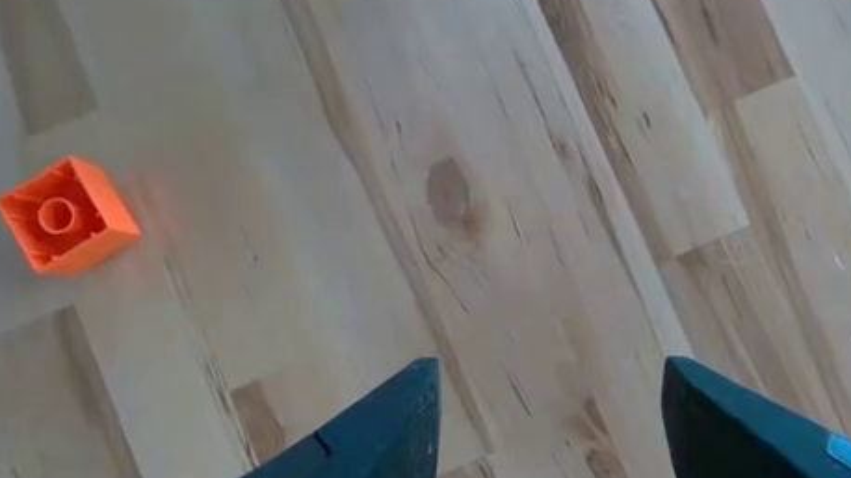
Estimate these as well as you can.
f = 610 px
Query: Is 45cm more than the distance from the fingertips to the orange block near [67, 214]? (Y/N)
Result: Y
